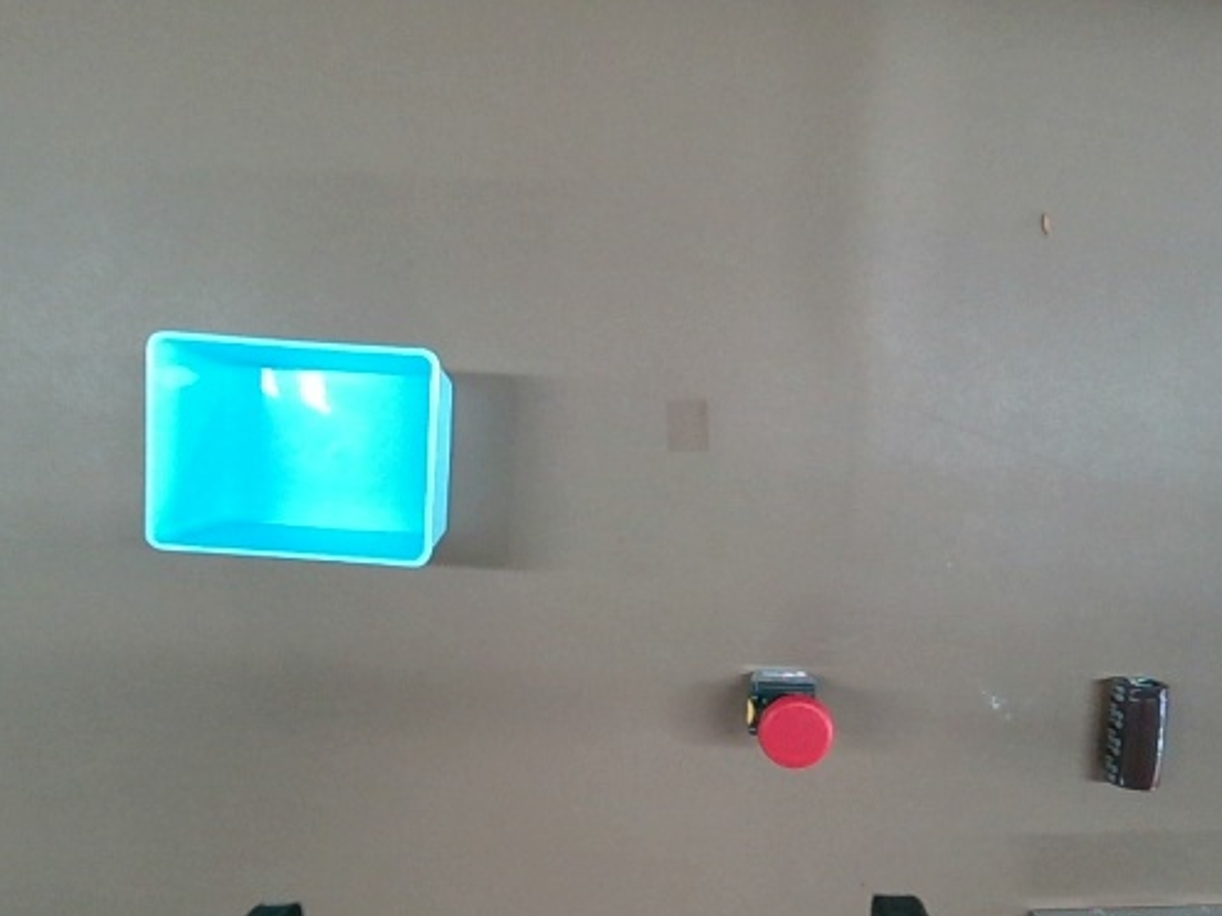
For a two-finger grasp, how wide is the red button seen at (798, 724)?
38 mm

